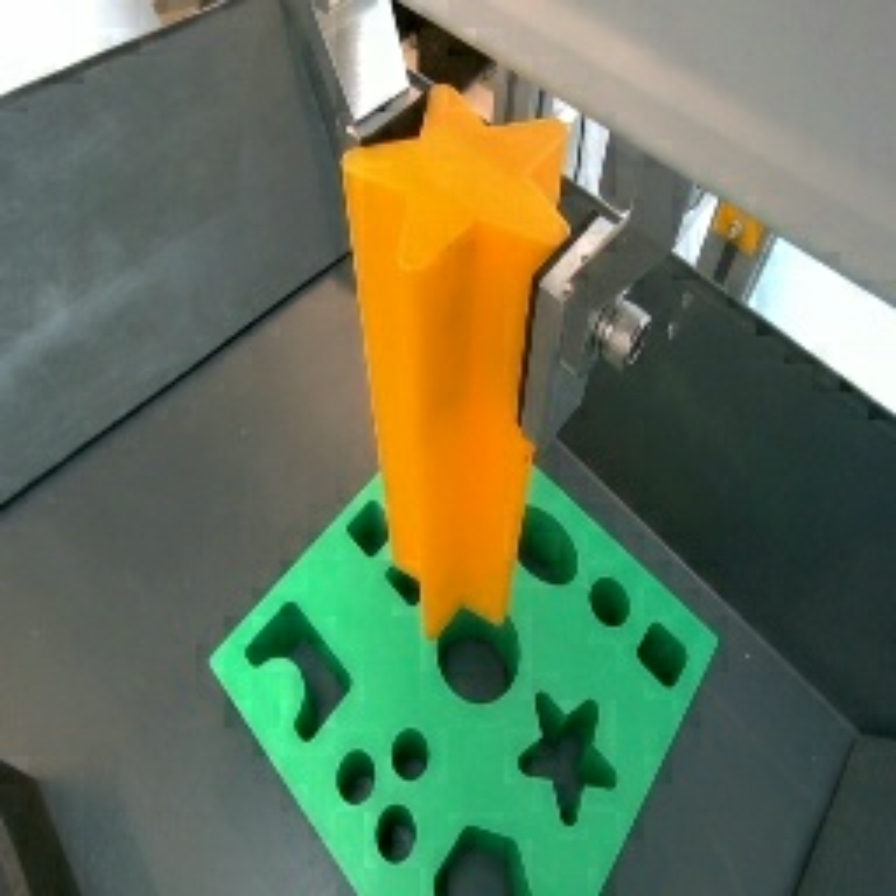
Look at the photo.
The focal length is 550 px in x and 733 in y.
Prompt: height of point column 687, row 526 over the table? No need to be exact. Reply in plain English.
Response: Relative to the table, the height of point column 687, row 526 is 2 cm.

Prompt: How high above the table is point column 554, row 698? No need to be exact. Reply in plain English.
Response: Measured up from the table, point column 554, row 698 is at 5 cm.

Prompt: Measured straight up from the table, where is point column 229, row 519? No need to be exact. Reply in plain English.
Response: Point column 229, row 519 is 0 cm above the table.

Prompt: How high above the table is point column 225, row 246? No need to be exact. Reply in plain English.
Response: Point column 225, row 246 is 4 cm above the table.

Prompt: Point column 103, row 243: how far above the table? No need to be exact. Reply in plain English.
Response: Relative to the table, the height of point column 103, row 243 is 8 cm.

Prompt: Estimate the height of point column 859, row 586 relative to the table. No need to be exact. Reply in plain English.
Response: Measured up from the table, point column 859, row 586 is at 7 cm.

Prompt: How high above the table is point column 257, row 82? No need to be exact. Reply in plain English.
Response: Point column 257, row 82 is 12 cm above the table.

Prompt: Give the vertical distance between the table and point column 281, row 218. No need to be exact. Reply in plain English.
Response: Measured up from the table, point column 281, row 218 is at 4 cm.

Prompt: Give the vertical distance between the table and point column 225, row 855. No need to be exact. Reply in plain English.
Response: Point column 225, row 855 is 0 cm above the table.

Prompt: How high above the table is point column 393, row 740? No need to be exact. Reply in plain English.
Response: Relative to the table, the height of point column 393, row 740 is 5 cm.

